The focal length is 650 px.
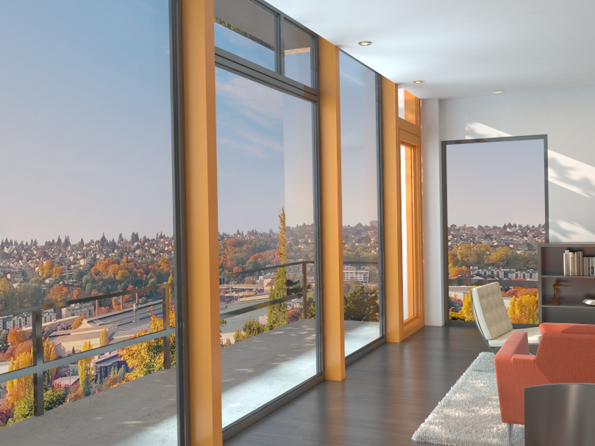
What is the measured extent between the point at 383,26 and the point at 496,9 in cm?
94

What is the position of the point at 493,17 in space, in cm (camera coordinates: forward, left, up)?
(527, -160, 168)

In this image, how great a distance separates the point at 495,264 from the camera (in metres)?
8.85

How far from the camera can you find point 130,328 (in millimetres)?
3703

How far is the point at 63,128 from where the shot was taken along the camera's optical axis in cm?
327

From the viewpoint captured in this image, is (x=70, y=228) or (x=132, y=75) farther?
(x=132, y=75)

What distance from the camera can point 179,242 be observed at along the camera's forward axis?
162 inches

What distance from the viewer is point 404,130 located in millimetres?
8236

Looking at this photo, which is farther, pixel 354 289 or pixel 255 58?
pixel 354 289

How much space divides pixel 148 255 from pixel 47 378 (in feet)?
3.12

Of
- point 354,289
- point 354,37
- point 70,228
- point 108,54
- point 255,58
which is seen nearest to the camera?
point 70,228

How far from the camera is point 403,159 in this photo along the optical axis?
28.0 ft

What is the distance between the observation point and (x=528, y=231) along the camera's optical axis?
8666mm

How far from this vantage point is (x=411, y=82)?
7849 millimetres

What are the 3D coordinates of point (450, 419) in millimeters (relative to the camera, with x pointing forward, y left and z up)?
(4777, -1127, -1446)

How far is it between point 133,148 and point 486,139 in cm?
624

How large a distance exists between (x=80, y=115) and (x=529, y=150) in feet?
22.2

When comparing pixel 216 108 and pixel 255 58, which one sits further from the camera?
pixel 255 58

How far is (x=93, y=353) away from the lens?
343cm

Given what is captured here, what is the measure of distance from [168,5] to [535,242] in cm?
627

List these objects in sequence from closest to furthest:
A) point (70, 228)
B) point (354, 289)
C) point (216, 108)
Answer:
point (70, 228) < point (216, 108) < point (354, 289)

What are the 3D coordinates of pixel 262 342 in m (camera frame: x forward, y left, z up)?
(5.13, 0.27, -0.94)

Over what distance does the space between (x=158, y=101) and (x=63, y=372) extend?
5.47 ft
